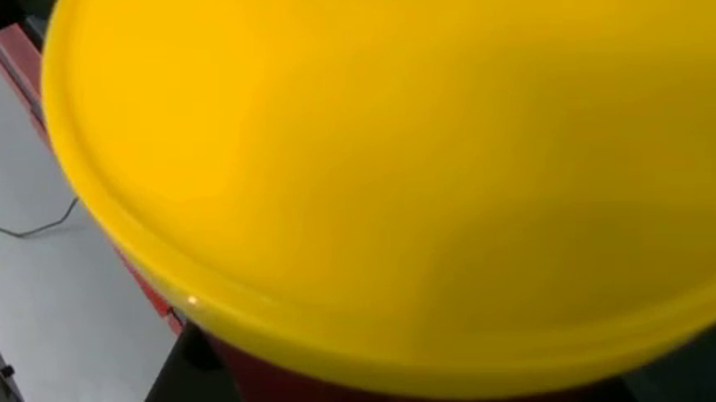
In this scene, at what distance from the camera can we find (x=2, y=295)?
1.281 metres

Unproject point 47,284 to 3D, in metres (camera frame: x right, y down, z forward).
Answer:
(-0.773, 0.207, 1.288)

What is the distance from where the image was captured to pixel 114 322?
1.221 meters

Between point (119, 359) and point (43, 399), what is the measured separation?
0.184 meters

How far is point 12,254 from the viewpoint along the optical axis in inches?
52.71

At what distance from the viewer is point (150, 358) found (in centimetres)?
116.7

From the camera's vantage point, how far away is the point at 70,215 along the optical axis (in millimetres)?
1383

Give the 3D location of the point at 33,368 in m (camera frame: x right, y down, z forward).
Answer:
(-0.745, 0.385, 1.179)

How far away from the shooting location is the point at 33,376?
1.168m

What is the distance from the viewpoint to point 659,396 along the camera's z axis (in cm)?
27.7

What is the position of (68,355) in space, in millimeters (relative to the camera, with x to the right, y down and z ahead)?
(-667, 355, 1189)

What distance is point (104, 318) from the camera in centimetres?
122.8

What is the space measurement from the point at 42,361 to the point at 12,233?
1.269 feet

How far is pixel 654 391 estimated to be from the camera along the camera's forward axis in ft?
0.913
